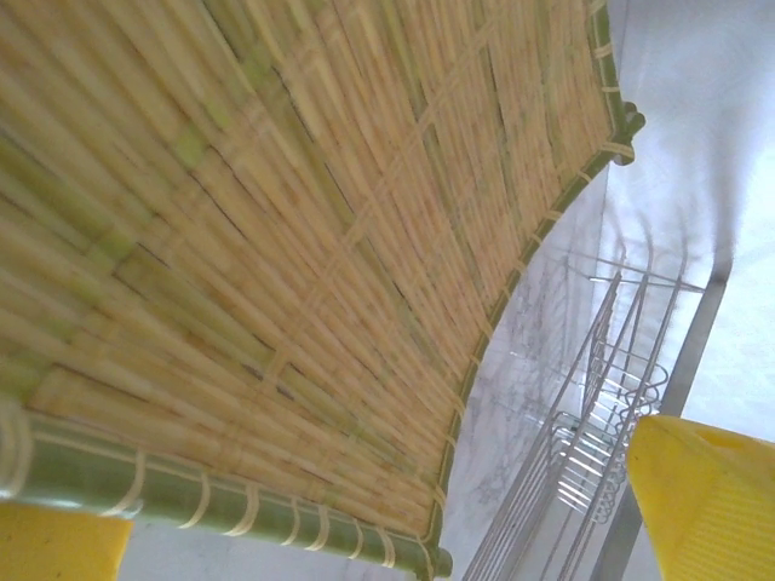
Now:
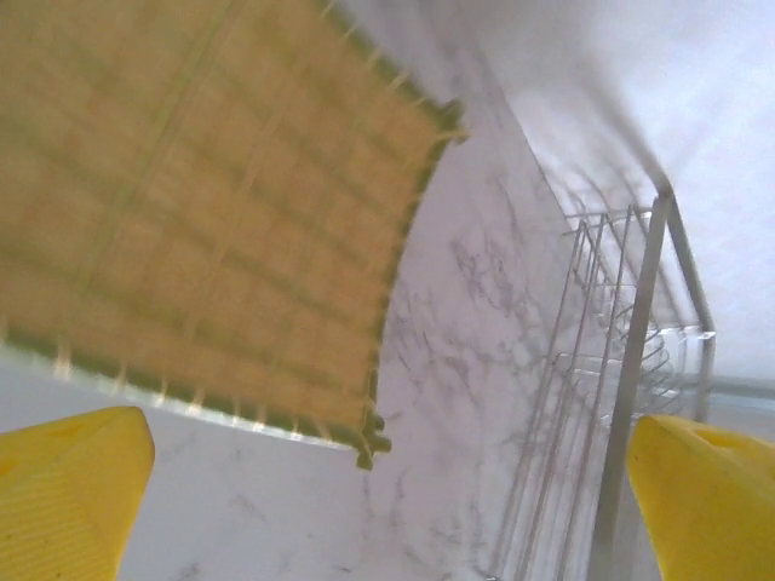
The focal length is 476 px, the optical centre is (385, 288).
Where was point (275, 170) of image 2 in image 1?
[452, 121]
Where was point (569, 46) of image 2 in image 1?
[736, 85]
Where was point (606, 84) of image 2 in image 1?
[743, 145]
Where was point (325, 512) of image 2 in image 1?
out of view
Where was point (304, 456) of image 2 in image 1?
hidden
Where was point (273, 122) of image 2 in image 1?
[478, 41]
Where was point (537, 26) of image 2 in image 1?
[716, 44]
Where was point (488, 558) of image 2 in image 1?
out of view
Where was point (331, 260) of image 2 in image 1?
[453, 279]
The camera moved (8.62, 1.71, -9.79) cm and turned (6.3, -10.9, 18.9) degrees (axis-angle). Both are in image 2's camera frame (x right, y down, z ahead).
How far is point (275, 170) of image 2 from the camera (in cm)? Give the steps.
Match in image 1: (452, 121)
Lens distortion: small
Corrected for the turn = (452, 121) rotated by (-6.3, 10.9, -18.9) degrees = (492, 145)
Shift in x = 492 - 275 = 217 px
Pixels from centre = 492 - 385 = 107 px
Depth = (focal length * move right - pixels from centre * move ahead) / shift = (476 * 8.62 - 107 * (-9.79)) / 217 = (4103.12 - (-1047.53)) / 217 = 5150.65 / 217 = 23.7 cm
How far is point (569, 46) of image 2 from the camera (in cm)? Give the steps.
Match in image 1: (736, 85)
Lens distortion: small
Corrected for the turn = (736, 85) rotated by (-6.3, 10.9, -18.9) degrees = (779, -9)
Shift in x = 779 - 569 = 210 px
Pixels from centre = 779 - 385 = 394 px
Depth = (focal length * move right - pixels from centre * move ahead) / shift = (476 * 8.62 - 394 * (-9.79)) / 210 = (4103.12 - (-3857.26)) / 210 = 7960.38 / 210 = 37.9 cm
